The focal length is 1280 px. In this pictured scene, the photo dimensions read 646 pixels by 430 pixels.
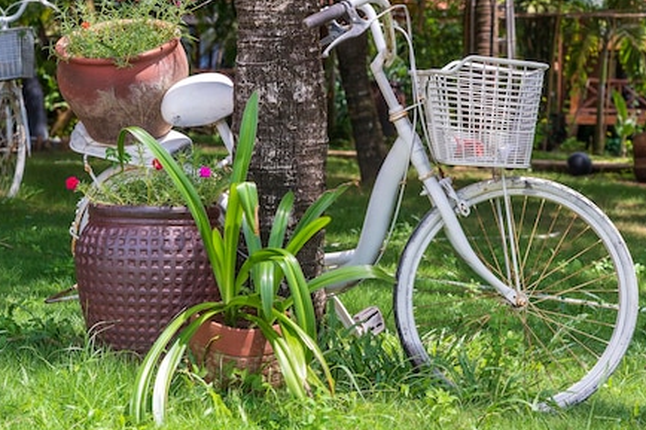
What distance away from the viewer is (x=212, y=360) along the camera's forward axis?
404 cm

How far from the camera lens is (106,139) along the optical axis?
500 centimetres

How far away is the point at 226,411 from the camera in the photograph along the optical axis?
380cm

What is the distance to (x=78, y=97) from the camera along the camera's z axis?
4.90 m

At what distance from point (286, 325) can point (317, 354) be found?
185 millimetres

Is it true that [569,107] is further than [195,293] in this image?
Yes

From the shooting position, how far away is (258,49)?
432cm

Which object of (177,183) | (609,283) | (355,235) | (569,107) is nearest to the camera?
(177,183)

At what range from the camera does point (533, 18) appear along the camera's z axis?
19.3 m

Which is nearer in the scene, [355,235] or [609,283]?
[609,283]

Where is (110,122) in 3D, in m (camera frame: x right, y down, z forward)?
(-0.81, -0.35, 4.91)

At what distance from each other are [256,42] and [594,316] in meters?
2.14

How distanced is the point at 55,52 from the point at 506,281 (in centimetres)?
194

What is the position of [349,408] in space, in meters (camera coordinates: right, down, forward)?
(0.08, 0.60, 3.96)

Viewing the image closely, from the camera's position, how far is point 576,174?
15231 mm

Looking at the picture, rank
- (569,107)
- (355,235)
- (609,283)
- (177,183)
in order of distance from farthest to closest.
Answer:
1. (569,107)
2. (355,235)
3. (609,283)
4. (177,183)

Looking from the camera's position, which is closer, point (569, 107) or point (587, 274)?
point (587, 274)

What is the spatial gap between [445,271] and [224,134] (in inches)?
77.4

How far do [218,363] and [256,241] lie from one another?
1.33ft

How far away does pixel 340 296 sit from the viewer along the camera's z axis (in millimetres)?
5899

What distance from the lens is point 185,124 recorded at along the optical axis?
4.79 m

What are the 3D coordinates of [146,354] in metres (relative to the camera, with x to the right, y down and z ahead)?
(-0.56, 0.44, 4.10)

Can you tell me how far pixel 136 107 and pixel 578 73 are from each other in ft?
52.4
